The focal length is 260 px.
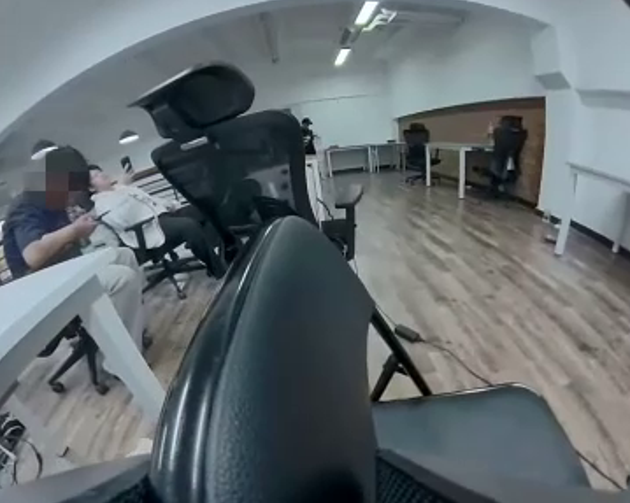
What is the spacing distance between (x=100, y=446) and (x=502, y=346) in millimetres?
1870

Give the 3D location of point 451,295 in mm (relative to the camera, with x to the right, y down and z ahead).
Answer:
(820, 229, 1520)

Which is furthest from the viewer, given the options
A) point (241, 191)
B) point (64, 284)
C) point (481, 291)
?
point (481, 291)

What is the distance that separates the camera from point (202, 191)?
84.0 cm

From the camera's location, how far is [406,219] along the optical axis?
301.4 cm

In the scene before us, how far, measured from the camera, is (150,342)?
1.345m

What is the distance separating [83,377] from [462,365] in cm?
201.5

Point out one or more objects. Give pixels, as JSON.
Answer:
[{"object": "seated person", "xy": [69, 225]}]

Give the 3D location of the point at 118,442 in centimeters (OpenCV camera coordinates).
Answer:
(-80.0, 74.6, 70.7)

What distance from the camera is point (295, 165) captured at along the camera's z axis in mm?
749

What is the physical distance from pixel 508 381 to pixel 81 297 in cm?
138.9

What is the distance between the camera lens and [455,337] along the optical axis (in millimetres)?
1175

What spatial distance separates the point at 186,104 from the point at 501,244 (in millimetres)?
2528

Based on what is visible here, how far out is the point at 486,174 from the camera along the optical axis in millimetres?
3624

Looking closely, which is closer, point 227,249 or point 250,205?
point 250,205

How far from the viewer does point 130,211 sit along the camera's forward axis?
5.393 ft

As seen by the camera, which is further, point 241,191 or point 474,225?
point 474,225

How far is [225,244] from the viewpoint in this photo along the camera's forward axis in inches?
40.61
